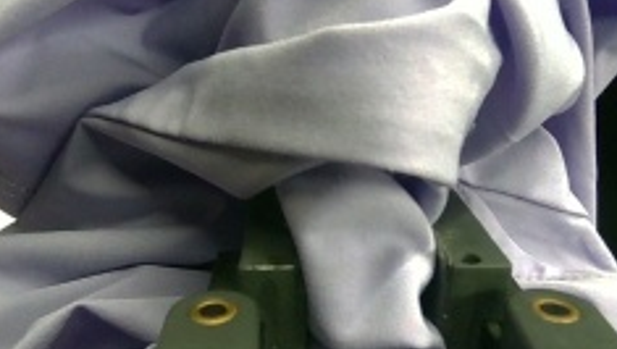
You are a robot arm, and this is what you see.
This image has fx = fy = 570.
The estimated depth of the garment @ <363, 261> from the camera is 7.9 cm.
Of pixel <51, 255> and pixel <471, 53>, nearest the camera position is pixel <471, 53>.
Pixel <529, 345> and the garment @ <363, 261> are 2.4 cm apart.
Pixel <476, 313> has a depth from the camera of 7.7 cm.
